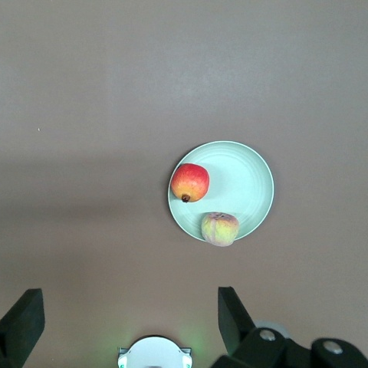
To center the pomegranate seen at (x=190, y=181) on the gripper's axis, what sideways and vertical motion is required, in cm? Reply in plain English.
Correction is 8.9 centimetres right and 2.1 centimetres up.
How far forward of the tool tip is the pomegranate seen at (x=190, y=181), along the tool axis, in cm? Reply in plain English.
The pomegranate seen at (x=190, y=181) is 39.4 centimetres ahead.
